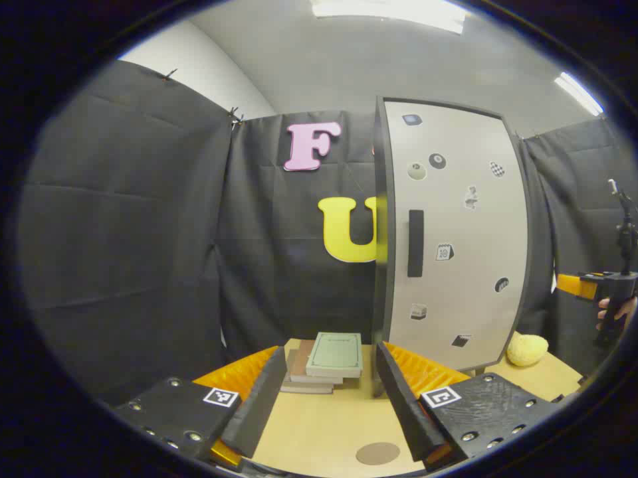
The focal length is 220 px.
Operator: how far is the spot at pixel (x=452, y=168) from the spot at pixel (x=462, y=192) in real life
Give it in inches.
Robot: 2.9 inches
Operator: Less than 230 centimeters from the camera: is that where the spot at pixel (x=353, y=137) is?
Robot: yes
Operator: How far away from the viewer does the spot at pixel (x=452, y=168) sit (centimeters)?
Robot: 41.1 centimeters
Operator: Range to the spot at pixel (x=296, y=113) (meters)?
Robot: 1.085 meters
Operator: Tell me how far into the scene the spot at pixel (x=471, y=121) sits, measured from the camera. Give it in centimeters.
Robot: 39.1 centimeters
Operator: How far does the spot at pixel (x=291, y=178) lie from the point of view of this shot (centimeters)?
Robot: 104.4 centimeters
